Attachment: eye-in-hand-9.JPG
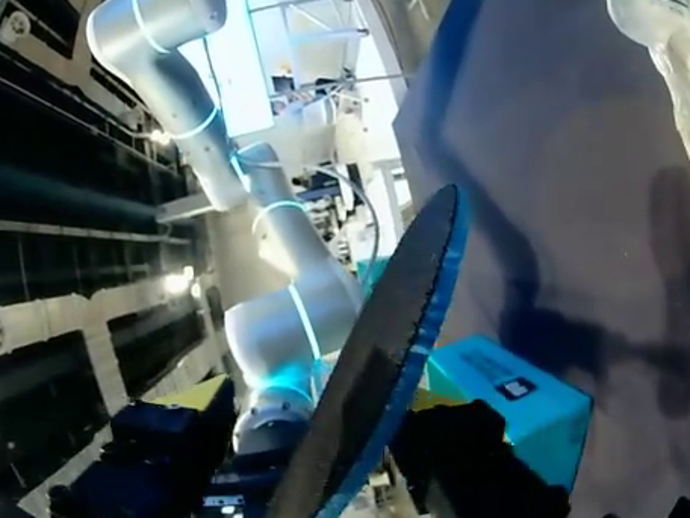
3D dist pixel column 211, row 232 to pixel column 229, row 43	6.02 m
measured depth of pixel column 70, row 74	2.84 m
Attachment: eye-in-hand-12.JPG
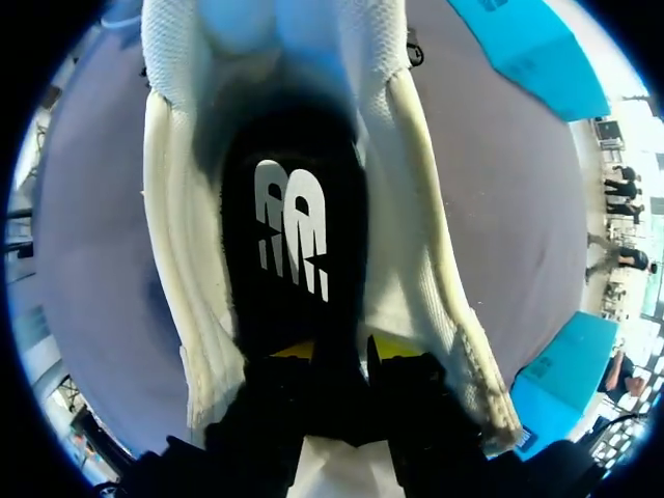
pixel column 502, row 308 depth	0.17 m
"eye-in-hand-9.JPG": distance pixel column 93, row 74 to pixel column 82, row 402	5.57 m
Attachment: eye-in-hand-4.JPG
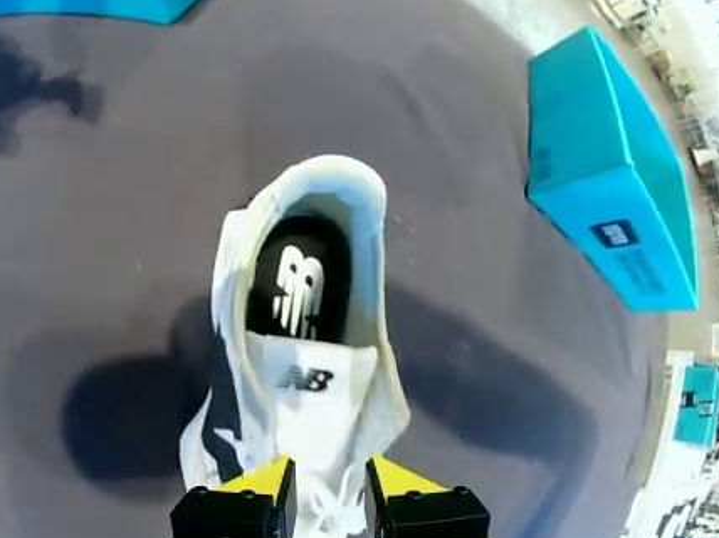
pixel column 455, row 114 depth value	0.35 m
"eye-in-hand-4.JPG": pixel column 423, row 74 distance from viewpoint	0.34 m
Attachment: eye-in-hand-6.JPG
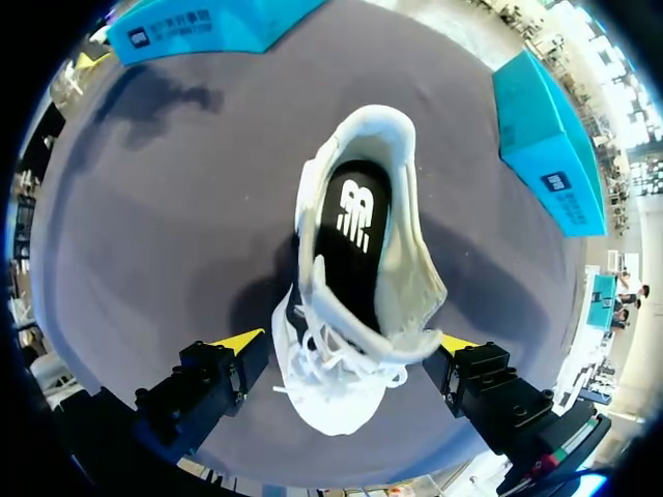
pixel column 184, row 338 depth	0.18 m
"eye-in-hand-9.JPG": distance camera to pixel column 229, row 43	1.55 m
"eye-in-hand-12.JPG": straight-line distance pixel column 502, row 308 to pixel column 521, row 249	0.06 m
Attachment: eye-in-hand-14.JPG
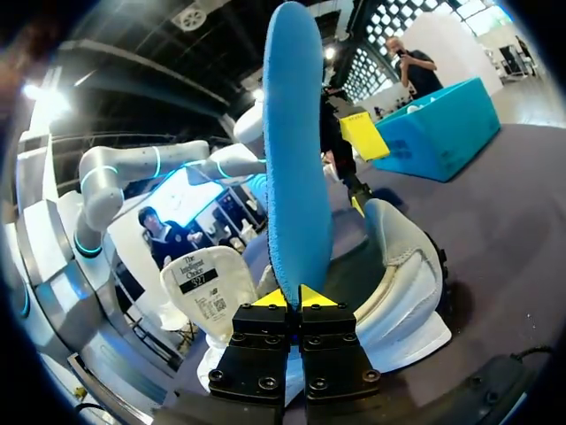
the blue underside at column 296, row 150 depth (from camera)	0.10 m
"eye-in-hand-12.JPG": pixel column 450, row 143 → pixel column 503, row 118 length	0.11 m
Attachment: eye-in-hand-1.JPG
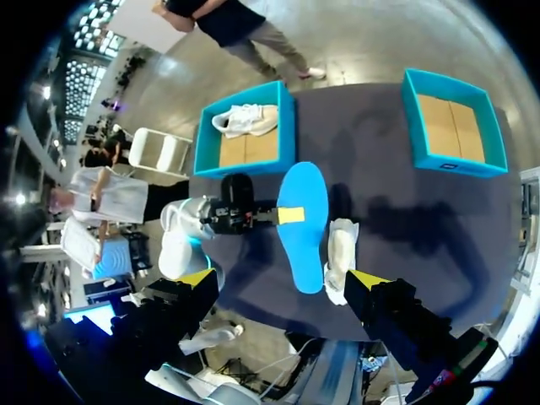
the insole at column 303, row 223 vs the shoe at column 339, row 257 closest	the insole
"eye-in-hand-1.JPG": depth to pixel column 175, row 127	2.15 m
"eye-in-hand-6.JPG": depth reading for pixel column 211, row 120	0.18 m
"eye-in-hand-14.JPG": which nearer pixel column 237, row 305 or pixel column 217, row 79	pixel column 237, row 305
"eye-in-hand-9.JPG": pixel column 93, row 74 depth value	3.48 m
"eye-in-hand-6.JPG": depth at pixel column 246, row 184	0.20 m
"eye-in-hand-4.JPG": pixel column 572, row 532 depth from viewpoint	0.38 m
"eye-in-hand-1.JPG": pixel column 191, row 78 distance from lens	2.08 m
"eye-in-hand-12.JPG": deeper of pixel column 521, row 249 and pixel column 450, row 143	pixel column 521, row 249
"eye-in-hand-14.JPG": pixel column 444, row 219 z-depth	0.20 m
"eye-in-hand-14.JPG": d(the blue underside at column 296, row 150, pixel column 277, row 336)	0.09 m
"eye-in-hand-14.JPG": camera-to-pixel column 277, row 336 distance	0.07 m
